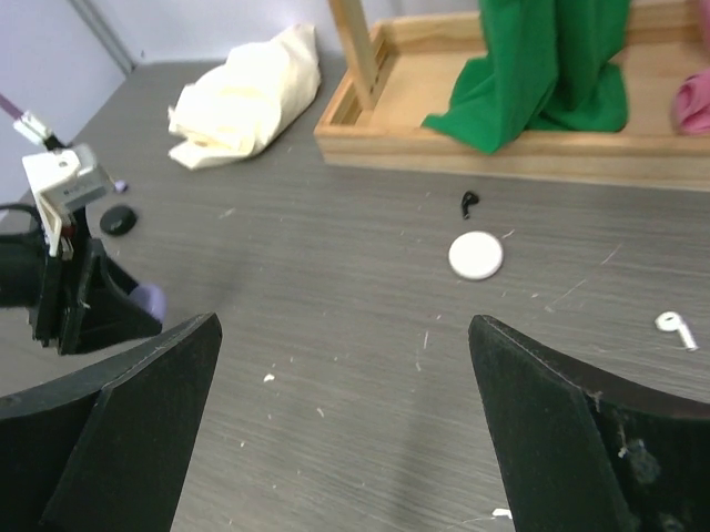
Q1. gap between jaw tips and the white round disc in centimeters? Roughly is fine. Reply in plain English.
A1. About 29 cm straight-line.

